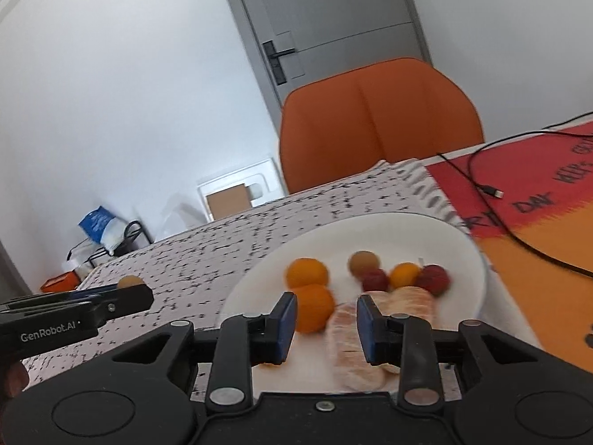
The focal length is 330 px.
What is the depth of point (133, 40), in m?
1.392
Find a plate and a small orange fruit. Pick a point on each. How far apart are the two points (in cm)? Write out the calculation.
Plate: pixel (449, 240), depth ~ 24.8 cm
Small orange fruit: pixel (405, 275), depth ~ 24.4 cm
Offset in the image plane ~ 4.5 cm
Depth offset = 24.8 - 24.4 = 0.4 cm
Distance = sqrt(offset in the image plane**2 + depth offset**2) = sqrt(4.5**2 + 0.4**2) = 4.5 cm
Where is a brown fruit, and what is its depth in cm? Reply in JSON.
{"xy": [363, 262], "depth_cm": 27.7}
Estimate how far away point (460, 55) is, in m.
1.182
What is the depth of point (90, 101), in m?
1.508
